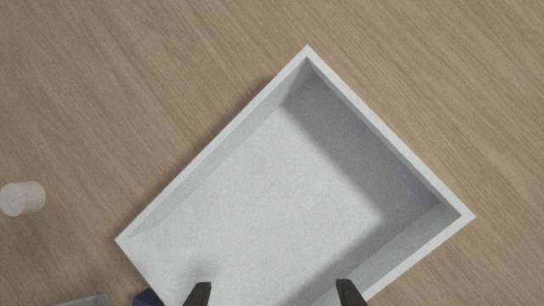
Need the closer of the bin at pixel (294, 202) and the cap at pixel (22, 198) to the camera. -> It's the bin.
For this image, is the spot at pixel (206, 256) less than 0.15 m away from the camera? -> no
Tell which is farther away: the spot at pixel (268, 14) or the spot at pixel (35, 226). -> The more distant is the spot at pixel (35, 226).
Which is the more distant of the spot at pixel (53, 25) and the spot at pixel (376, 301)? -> I'd go with the spot at pixel (53, 25).
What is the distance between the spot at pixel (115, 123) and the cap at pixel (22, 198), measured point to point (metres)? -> It comes to 0.127 m.
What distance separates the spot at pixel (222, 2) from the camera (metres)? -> 0.315 m, roughly.
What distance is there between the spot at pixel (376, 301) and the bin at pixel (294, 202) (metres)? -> Looks like 0.112 m.
